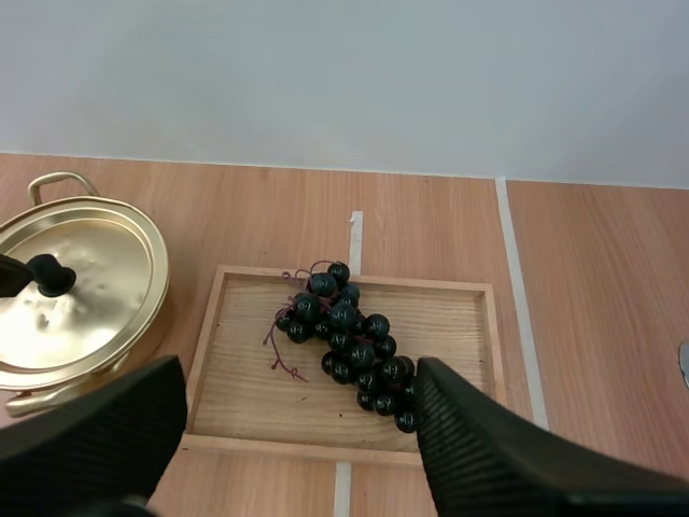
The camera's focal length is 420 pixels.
The range from the camera to the tray located at [231, 402] is 35 cm.
The estimated depth of the spot at pixel [238, 241] from the camera is 44 cm.
As the crow flies, the spot at pixel [486, 477] to the pot located at [75, 303] is 34 cm.
